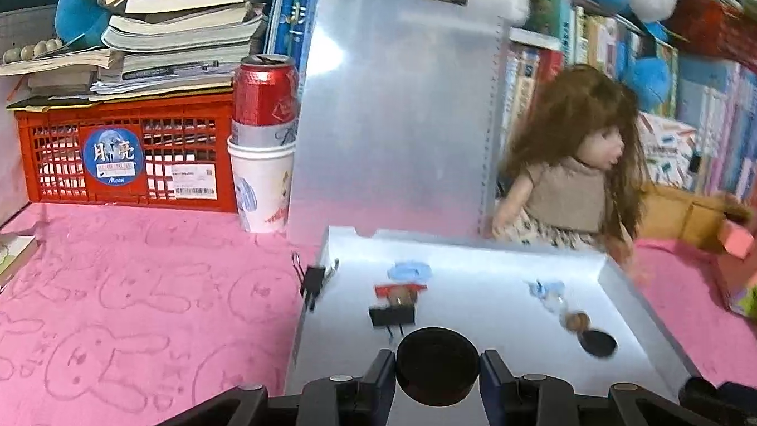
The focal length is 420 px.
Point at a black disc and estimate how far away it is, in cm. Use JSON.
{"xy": [437, 366], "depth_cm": 15.8}
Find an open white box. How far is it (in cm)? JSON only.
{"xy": [638, 299], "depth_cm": 37.4}
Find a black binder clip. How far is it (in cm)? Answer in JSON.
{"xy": [392, 316], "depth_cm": 32.0}
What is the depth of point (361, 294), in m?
0.35
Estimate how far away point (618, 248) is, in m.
0.45
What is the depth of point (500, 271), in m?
0.42
